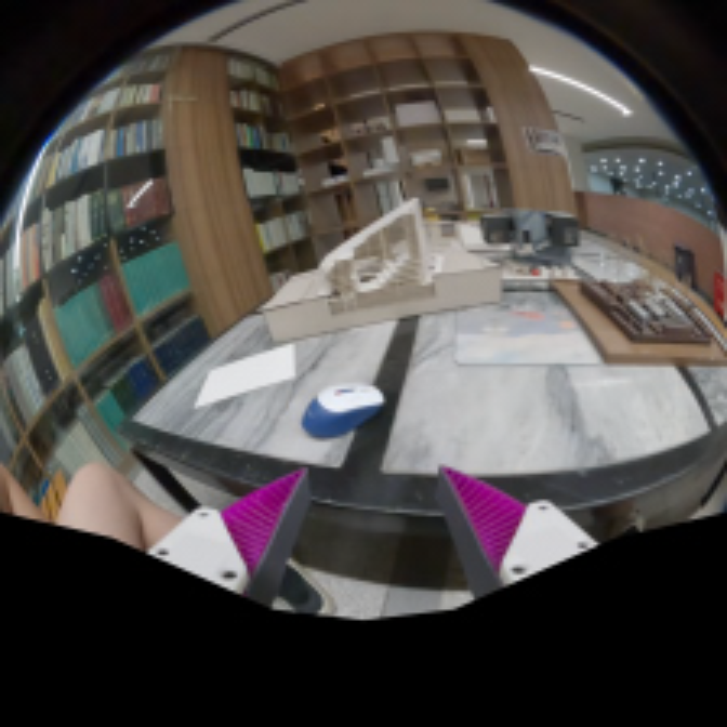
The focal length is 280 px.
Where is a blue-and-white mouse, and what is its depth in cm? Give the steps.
Location: (345, 404)
Edges: (303, 427), (379, 389)
Apparent size = √((379 − 303)² + (427 − 389)²) = 85 px
Actual size ≈ 10.8 cm
Depth = focal length × actual size ÷ apparent size = 280 × 10.8 ÷ 85 = 35.6 cm
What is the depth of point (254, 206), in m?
2.200
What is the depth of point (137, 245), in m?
1.108
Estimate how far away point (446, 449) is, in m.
0.289
